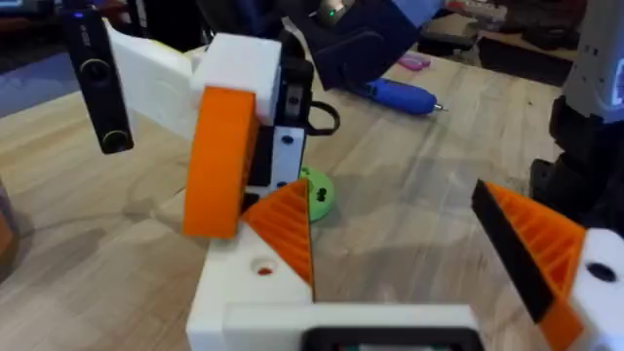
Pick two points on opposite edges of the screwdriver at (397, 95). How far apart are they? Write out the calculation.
Physical size ≈ 4.5 cm
Edge pixels: (395, 108), (401, 83)
Size in pixels = √((401 - 395)² + (108 - 83)²) = 26 px
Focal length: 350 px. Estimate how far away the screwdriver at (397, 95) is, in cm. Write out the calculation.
Distance from the camera = focal length · physical size / size in pixels = 350 · 4.5 / 26 = 60.6 cm
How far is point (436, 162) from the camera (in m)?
0.526
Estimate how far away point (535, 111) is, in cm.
70.7
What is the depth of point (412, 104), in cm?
61.7
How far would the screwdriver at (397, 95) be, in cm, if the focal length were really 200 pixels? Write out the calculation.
Distance from the camera = focal length · physical size / size in pixels = 200 · 4.5 / 26 = 34.6 cm
